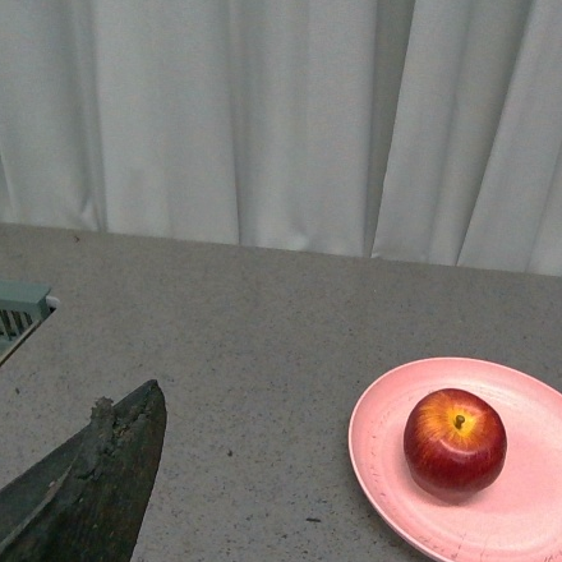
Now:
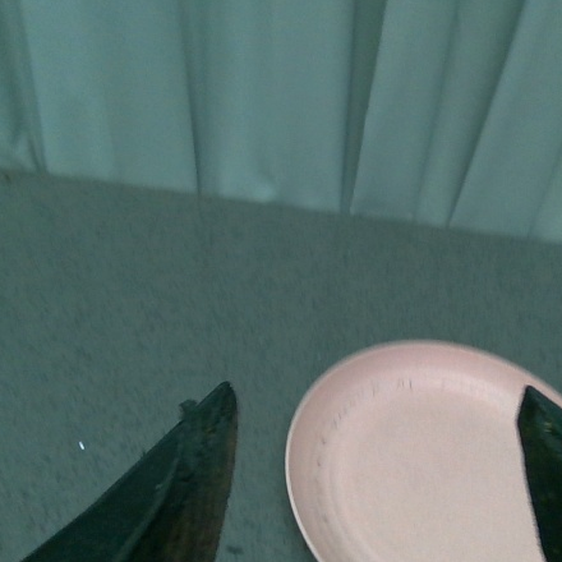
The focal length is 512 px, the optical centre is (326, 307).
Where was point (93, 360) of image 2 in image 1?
[176, 382]
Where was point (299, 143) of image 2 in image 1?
[327, 200]
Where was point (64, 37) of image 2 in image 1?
[132, 122]
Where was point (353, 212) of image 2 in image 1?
[374, 256]
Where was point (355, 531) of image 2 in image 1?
[408, 502]
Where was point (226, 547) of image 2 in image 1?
[306, 519]
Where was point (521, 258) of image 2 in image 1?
[521, 289]
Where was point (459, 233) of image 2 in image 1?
[466, 270]
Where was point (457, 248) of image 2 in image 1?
[466, 283]
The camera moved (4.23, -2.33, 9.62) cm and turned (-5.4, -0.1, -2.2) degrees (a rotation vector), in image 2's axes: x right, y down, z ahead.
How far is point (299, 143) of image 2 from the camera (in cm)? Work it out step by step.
Match in image 1: (327, 200)
Lens distortion: small
Corrected for the turn = (327, 200) rotated by (5.4, 0.1, 2.2) degrees = (333, 149)
Shift in x = 333 - 299 = 34 px
Pixels from centre = 333 - 326 = 7 px
Depth = (focal length * move right - pixels from centre * move ahead) / shift = (512 * 4.23 - 7 * 9.62) / 34 = (2165.76 - 67.34) / 34 = 2098.42 / 34 = 61.7 cm
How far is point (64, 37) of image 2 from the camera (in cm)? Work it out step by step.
Match in image 1: (132, 122)
Lens distortion: small
Corrected for the turn = (132, 122) rotated by (5.4, 0.1, 2.2) degrees = (134, 58)
Shift in x = 134 - 64 = 70 px
Pixels from centre = 134 - 326 = -192 px
Depth = (focal length * move right - pixels from centre * move ahead) / shift = (512 * 4.23 - (-192) * 9.62) / 70 = (2165.76 - (-1847.04)) / 70 = 4012.8 / 70 = 57.3 cm
